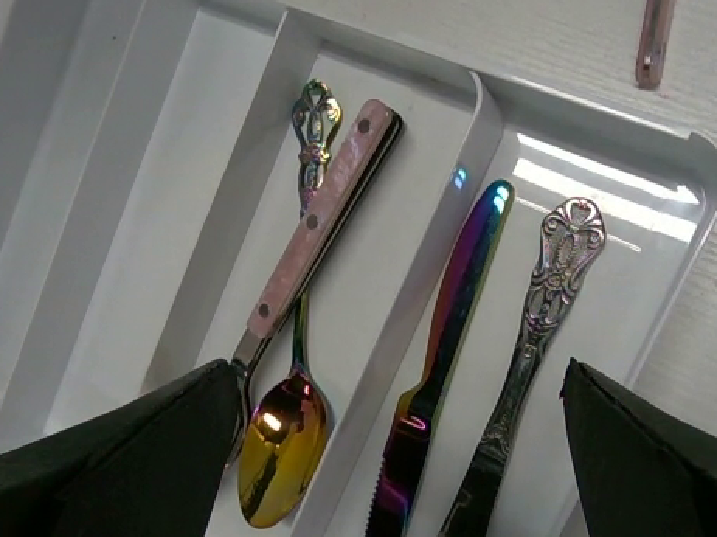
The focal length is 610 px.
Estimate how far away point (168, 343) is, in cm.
29.5
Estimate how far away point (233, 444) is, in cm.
28.3
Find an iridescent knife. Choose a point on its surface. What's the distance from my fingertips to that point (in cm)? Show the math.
Where the fingertips would meet: pixel (400, 375), depth ≈ 14.9 cm
Iridescent knife: pixel (419, 405), depth ≈ 27.0 cm
Forward = object depth - fingertip depth = 27.0 - 14.9 = 12.1 cm
Right of the fingertips ≈ 0.4 cm
Down from the fingertips ≈ 2.7 cm
Straight-line distance = sqrt(forward^2 + right^2 + down^2) = sqrt(12.1^2 + 0.4^2 + 2.7^2) = 12.4 cm
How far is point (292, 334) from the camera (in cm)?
29.0
